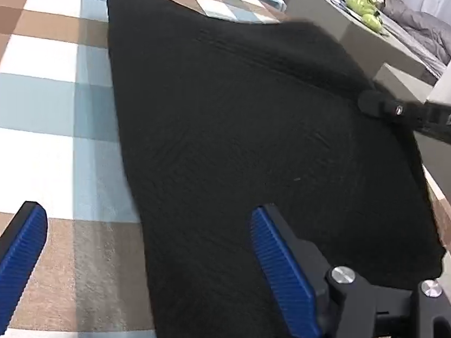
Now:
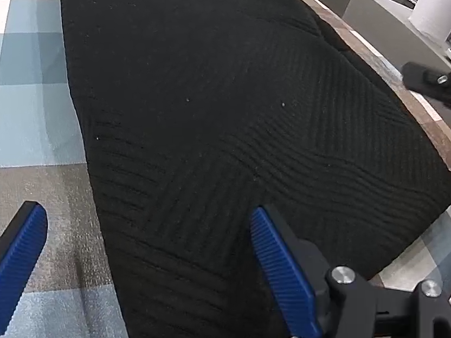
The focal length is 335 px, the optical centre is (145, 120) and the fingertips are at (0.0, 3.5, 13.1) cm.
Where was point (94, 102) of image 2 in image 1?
[141, 162]
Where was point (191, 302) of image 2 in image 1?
out of view
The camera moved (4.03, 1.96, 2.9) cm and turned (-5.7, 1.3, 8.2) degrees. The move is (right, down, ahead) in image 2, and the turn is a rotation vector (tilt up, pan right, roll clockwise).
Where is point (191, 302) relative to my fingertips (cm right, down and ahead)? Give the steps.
In image 1: out of view, so can't triangulate
Depth by eye ≈ 11.2 cm
Right of the camera ≈ 1.7 cm
Down from the camera ≈ 6.9 cm
From the fingertips = (right, down, depth) − fingertips = (1.7, 6.9, 11.2) − (0.0, 3.5, 13.1) = (1.7, 3.4, -1.9) cm
Between the fingers? no
